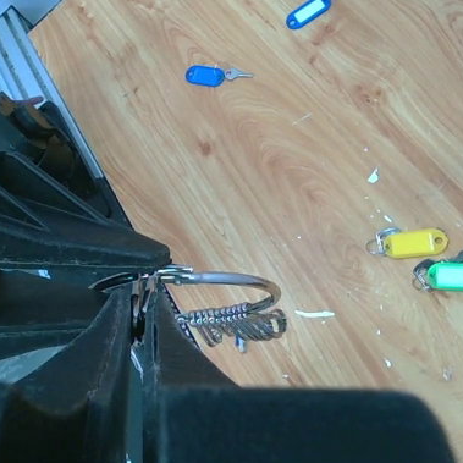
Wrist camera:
**Question:** If the camera turned toward the green key tag seen at (446, 275) and badly overshot, from which edge of the view would the green key tag seen at (446, 275) leave, left or right?
**Answer:** left

**Question:** Is 'go right' good advice for getting the gripper to the yellow tag seen at (418, 243), judging by the camera view?
**Answer:** yes

**Question:** To set a cup down right next to the green key tag seen at (446, 275), which side of the image should it go on, left or right?
**Answer:** right

**Question:** Which half of the photo should I crop off to remove the yellow tag seen at (418, 243), left or right?
**Answer:** right

